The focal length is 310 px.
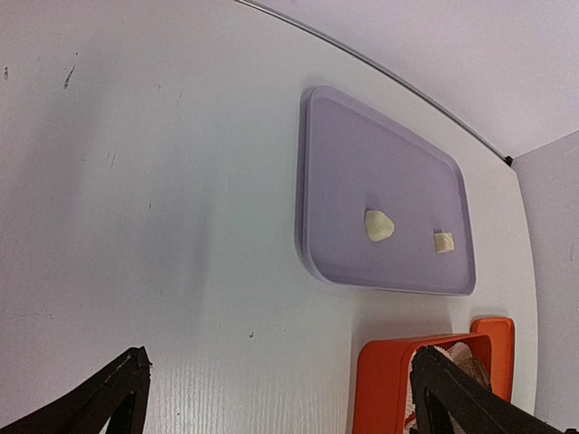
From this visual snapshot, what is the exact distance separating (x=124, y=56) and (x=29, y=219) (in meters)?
0.164

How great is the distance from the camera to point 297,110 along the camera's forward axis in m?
0.313

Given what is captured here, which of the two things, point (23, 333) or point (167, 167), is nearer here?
point (23, 333)

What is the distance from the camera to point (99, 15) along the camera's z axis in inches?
8.93

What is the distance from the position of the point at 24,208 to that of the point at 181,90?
0.164 m

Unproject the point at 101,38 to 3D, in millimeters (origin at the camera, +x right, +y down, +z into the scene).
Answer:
(-167, -162, 223)

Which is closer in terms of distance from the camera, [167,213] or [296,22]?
[167,213]

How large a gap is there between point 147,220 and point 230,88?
151 mm

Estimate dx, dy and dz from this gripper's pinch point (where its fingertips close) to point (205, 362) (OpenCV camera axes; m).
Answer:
(-0.053, 0.055, 0.106)

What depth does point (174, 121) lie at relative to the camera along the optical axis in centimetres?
24.0

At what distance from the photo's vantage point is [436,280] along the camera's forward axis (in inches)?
13.81

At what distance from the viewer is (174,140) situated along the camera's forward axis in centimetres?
23.6

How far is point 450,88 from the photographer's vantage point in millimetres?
503

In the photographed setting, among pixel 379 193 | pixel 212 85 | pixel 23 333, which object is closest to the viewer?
pixel 23 333

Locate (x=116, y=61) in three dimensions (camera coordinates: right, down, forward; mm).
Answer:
(-147, -135, 226)

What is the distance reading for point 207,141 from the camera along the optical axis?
9.86 inches

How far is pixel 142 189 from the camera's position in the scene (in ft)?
0.697

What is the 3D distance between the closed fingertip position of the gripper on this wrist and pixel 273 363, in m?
0.147

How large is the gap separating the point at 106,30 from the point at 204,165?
0.174 metres

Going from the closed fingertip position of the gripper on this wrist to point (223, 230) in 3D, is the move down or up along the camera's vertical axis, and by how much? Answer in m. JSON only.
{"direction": "up", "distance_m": 0.038}

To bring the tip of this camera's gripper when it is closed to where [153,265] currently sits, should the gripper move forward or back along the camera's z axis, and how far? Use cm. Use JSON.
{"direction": "forward", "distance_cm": 10.9}

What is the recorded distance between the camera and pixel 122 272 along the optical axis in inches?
7.46

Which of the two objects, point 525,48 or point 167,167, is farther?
point 525,48

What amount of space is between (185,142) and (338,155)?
0.160m

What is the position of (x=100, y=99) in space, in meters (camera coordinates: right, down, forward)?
(-0.147, -0.092, 0.212)

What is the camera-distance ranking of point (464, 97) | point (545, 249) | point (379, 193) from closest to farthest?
point (379, 193), point (464, 97), point (545, 249)

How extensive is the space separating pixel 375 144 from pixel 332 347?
0.787 ft
